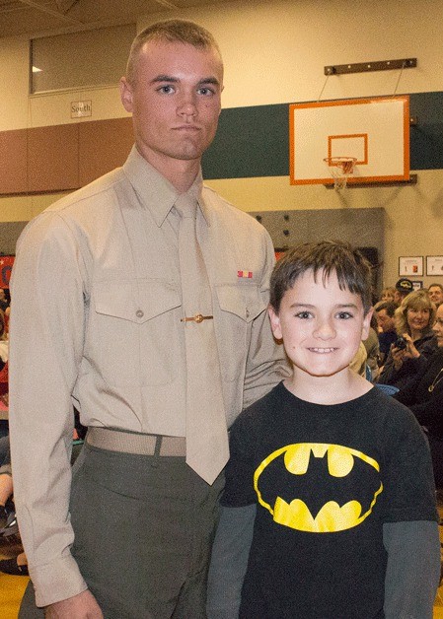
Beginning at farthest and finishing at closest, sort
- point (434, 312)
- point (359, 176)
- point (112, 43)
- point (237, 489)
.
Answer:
point (112, 43) → point (359, 176) → point (434, 312) → point (237, 489)

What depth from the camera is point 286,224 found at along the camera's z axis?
13.1 m

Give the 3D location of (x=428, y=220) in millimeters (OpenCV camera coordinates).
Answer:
(3318, -1430, 12164)

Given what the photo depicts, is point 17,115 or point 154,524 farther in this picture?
point 17,115

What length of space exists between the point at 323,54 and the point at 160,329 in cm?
1187

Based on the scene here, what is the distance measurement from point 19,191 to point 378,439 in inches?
572

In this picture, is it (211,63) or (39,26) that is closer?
(211,63)

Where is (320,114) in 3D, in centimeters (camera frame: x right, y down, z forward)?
(156, -309, 1205)

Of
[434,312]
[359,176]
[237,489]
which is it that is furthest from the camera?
[359,176]

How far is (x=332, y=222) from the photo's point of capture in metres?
12.7

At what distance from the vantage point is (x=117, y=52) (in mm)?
14391

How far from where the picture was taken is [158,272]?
75.4 inches

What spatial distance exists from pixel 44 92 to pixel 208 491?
14.5 meters

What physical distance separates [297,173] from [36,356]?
1086cm

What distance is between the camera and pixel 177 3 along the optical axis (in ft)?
44.0

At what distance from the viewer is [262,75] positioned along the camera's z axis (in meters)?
13.2

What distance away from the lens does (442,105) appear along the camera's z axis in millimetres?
12008

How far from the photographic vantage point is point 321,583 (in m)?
1.65

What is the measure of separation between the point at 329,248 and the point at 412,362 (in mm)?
4960

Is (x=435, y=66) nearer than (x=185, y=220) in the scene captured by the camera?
No

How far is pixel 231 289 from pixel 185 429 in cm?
42

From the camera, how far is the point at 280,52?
1306 centimetres

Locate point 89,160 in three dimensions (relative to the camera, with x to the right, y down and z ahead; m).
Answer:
(-2.52, -2.85, 14.50)
